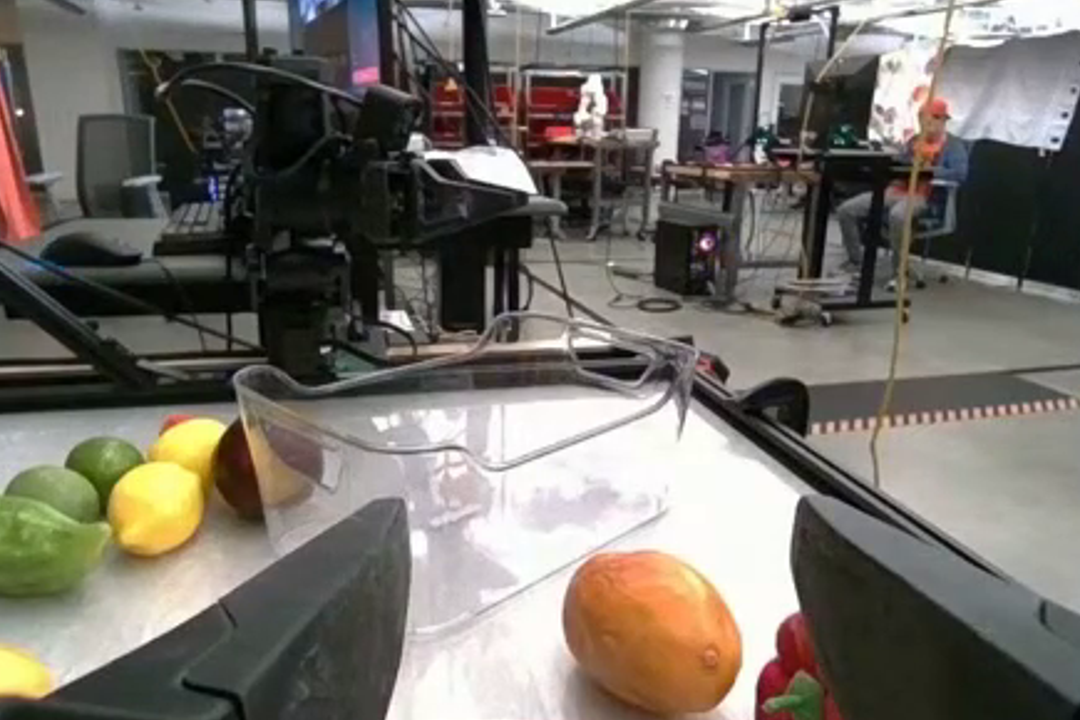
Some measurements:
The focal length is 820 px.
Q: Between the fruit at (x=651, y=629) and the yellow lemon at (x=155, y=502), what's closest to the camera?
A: the fruit
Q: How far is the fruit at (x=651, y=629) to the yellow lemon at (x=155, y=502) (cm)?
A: 29.1 centimetres
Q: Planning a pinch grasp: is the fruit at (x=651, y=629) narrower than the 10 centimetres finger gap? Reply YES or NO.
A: YES
